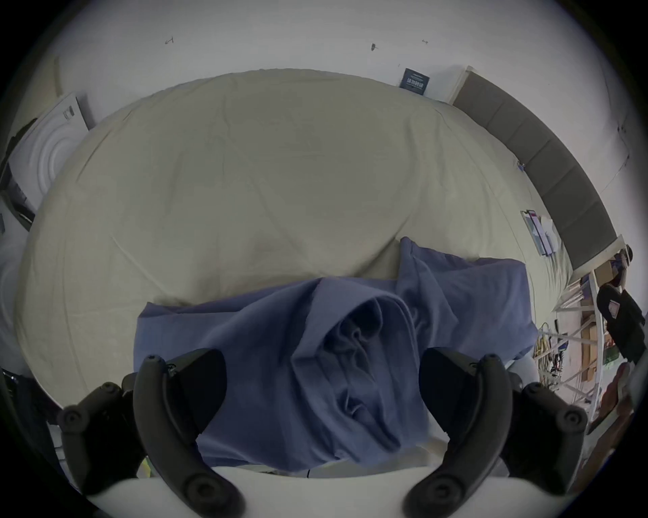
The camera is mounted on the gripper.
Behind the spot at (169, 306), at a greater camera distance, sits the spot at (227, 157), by 3 inches.
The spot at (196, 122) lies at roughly 11 inches from the camera.
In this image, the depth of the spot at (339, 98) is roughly 15 inches.
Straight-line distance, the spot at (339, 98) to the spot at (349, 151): 10 inches.
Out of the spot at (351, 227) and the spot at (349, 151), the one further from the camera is the spot at (349, 151).
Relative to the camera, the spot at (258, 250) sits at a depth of 7 inches.
